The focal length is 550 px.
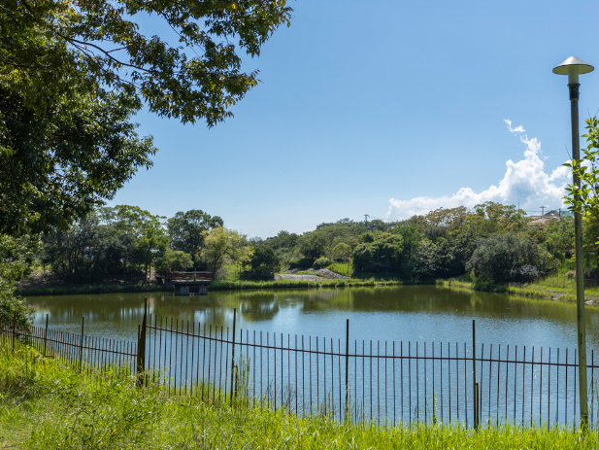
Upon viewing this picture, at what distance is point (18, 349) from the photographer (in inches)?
453

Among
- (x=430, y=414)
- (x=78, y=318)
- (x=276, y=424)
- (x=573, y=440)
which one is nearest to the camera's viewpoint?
(x=573, y=440)

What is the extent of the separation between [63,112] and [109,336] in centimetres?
1589

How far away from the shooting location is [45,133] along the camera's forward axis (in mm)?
7663

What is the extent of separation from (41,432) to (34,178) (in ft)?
11.6

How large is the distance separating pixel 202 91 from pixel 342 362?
1618 centimetres

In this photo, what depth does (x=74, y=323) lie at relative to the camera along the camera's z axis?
28.4 metres

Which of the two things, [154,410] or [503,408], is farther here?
[503,408]

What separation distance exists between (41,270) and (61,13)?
1923 inches

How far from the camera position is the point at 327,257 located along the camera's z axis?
7168 cm

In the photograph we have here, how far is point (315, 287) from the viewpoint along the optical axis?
166 feet

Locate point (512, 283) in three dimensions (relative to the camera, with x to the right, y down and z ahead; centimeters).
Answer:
(1787, 490, 4475)

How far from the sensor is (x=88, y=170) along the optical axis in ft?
31.0

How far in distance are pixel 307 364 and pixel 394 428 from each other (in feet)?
44.6

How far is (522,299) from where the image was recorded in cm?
3739

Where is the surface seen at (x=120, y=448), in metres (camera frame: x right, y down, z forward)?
(-1.59, 2.02, 5.48)

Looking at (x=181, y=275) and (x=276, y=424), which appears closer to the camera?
(x=276, y=424)

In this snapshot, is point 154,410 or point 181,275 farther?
point 181,275

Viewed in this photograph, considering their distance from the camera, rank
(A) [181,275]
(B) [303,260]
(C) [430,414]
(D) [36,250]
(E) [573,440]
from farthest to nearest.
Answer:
(B) [303,260]
(A) [181,275]
(D) [36,250]
(C) [430,414]
(E) [573,440]

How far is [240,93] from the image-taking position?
20.6ft

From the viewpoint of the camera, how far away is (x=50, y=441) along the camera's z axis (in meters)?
5.71

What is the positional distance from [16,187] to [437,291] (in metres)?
44.7

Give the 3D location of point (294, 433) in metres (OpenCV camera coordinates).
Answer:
(-0.02, 1.98, 5.49)
